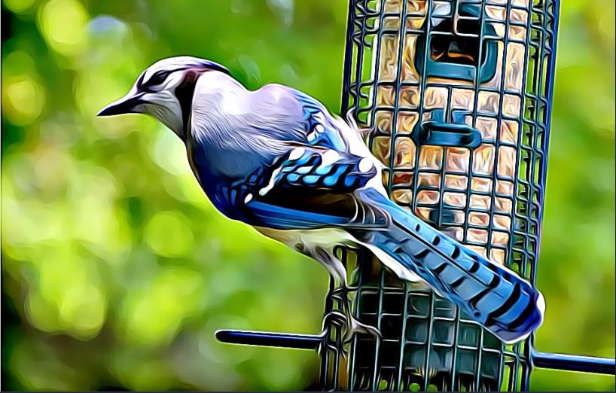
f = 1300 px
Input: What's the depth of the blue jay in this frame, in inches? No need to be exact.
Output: 26 inches
